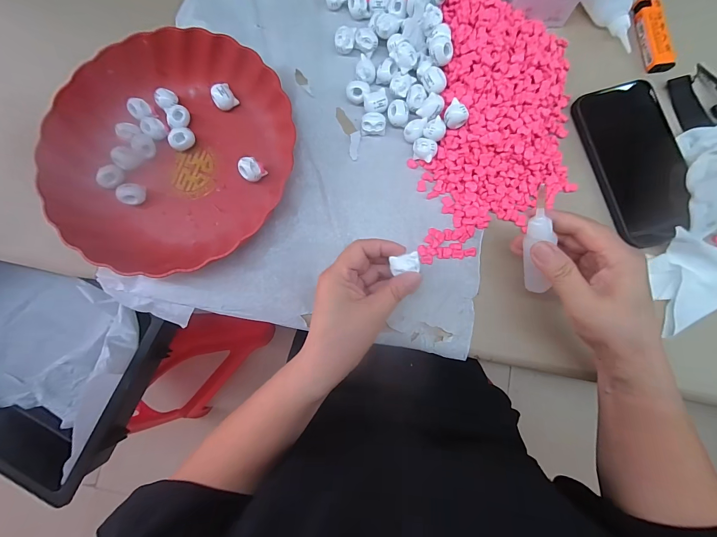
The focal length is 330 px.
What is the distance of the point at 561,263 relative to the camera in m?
0.237

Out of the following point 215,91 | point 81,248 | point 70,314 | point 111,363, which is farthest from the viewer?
point 70,314

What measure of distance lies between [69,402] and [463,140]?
748 mm

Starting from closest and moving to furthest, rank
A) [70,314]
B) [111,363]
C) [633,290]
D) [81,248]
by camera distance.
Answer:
[633,290]
[81,248]
[111,363]
[70,314]

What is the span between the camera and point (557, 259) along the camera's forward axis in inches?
9.36

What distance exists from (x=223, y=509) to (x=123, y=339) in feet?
1.220

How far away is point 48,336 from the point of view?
23.58 inches

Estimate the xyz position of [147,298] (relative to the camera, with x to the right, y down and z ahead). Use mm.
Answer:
(-209, 30, 324)

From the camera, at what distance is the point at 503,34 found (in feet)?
1.028

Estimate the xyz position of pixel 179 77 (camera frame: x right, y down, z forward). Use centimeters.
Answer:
(-19.4, -20.7, 35.4)

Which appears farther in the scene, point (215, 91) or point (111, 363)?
point (111, 363)

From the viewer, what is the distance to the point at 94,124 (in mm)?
339

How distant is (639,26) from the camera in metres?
0.347

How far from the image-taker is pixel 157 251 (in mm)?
330

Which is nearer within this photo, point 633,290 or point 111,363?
point 633,290

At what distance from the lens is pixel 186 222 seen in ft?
1.115

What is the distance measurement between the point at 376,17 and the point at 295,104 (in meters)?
0.128

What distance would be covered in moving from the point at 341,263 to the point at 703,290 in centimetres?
33.1

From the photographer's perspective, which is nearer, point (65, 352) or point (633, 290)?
point (633, 290)

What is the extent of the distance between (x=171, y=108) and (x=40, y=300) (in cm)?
51.5

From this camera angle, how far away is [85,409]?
1.510ft

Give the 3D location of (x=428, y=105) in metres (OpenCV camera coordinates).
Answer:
(0.069, -0.162, 0.324)

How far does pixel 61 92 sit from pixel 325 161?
0.876ft
